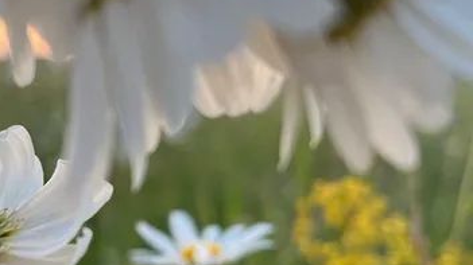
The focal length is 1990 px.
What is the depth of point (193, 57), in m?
0.188
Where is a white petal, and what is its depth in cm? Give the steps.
Location: (51, 260)
Edges: (4, 264), (89, 245)
Apparent size = √((89 - 4)² + (264 - 245)²) = 87 px
True size ≈ 1.2 cm
Depth = focal length · true size / apparent size = 1990 · 1.2 / 87 = 27.4 cm
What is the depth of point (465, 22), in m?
0.197
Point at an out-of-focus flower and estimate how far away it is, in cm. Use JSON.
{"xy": [209, 19], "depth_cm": 18.9}
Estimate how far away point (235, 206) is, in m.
0.818
